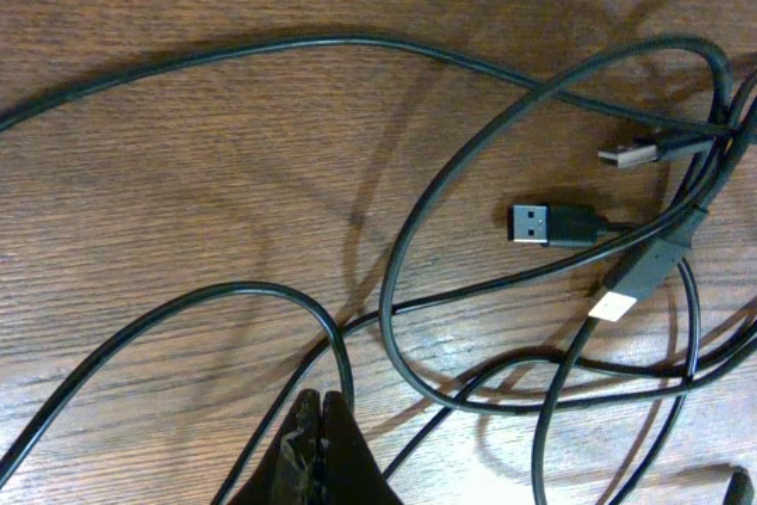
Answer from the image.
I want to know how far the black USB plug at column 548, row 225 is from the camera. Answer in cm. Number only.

15

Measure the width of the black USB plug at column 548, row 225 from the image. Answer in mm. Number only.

14

